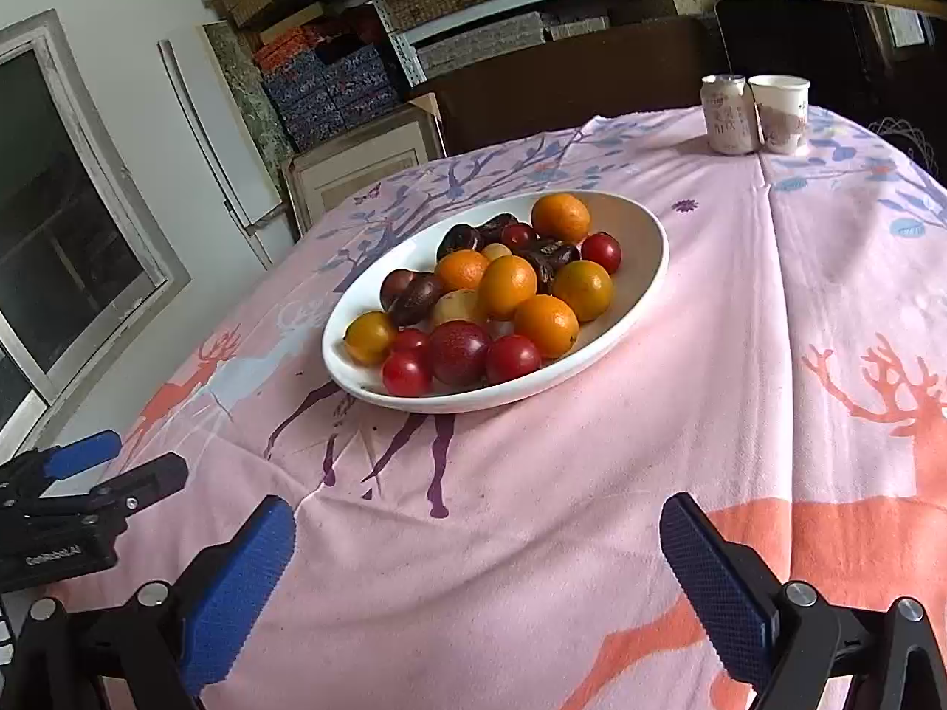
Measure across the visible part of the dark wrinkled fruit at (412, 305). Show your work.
Physical size ≈ 4.5 cm
Endpoints: (397, 326), (435, 275)
Apparent size = sqrt((435 - 397)^2 + (326 - 275)^2) = 64 px
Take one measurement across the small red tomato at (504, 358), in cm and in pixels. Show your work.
Physical size ≈ 2.8 cm
Endpoints: (485, 365), (536, 348)
Apparent size = sqrt((536 - 485)^2 + (365 - 348)^2) = 54 px
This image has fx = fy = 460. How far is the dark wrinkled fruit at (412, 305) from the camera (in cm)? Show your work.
Depth = focal length * physical size / apparent size = 460 * 4.5 / 64 = 32.3 cm
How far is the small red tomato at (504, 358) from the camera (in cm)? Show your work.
Depth = focal length * physical size / apparent size = 460 * 2.8 / 54 = 23.9 cm
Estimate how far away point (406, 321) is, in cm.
30.9
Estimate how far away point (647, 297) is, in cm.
23.2
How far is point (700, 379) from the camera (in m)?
0.221
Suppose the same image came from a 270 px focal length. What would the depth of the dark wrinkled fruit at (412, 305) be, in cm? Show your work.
Depth = focal length * physical size / apparent size = 270 * 4.5 / 64 = 19.0 cm
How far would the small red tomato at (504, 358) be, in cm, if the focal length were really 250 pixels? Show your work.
Depth = focal length * physical size / apparent size = 250 * 2.8 / 54 = 13.0 cm
